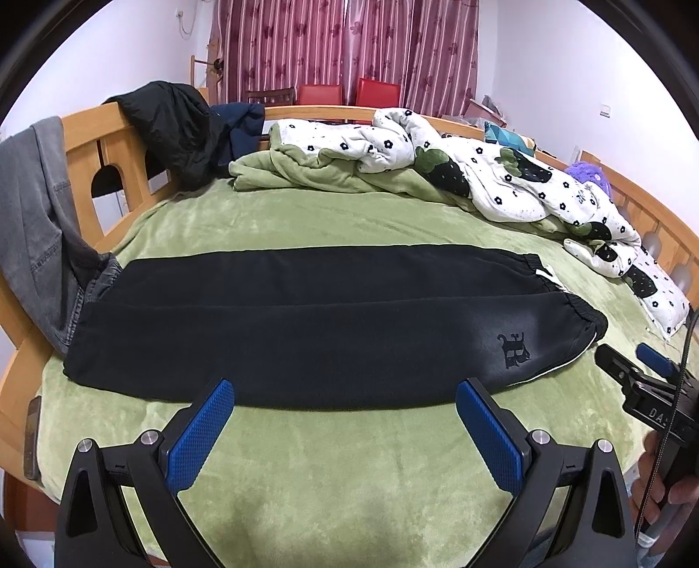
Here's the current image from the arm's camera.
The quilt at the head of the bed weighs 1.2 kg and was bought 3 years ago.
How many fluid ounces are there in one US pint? 16 fluid ounces
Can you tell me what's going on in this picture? A gripper with blue pads is held over a bed where a pair of black trousers is laid out flat, with a rumpled quilt and other clothes around the edges.
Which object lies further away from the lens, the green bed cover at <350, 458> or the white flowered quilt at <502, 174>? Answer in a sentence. Of the green bed cover at <350, 458> and the white flowered quilt at <502, 174>, the more remote from the camera is the white flowered quilt.
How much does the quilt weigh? 1.2 kg
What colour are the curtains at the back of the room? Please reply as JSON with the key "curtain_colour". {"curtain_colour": "pink"}
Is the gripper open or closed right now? The gripper is open.
